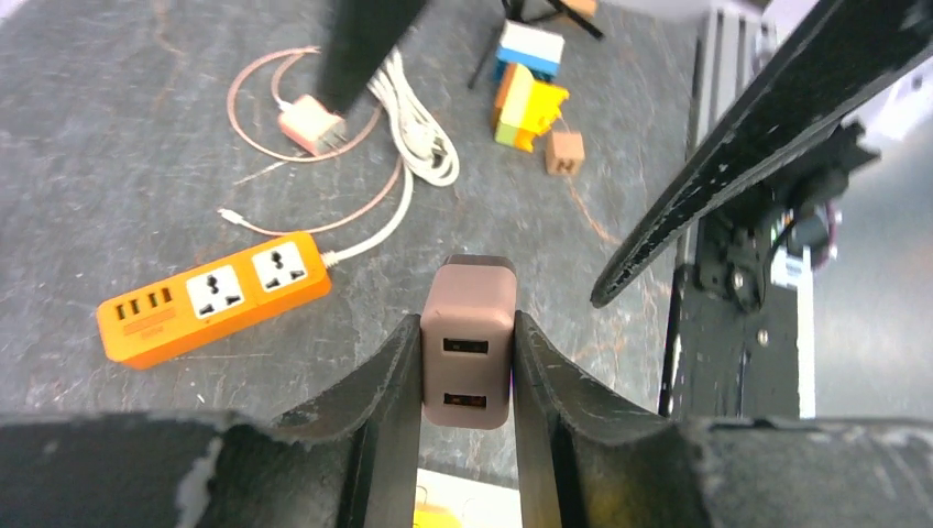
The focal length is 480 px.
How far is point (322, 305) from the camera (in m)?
0.393
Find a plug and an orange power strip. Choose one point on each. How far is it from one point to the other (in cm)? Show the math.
Plug: pixel (309, 123), depth ≈ 43.4 cm
Orange power strip: pixel (166, 318), depth ≈ 34.3 cm
Difference across the image ≈ 18.3 cm
Depth difference = 43.4 - 34.3 = 9.1 cm
Distance = √(difference across the image² + depth difference²) = √(18.3² + 9.1²) = 20.4 cm
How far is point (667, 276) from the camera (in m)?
0.444
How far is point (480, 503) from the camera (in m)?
0.320
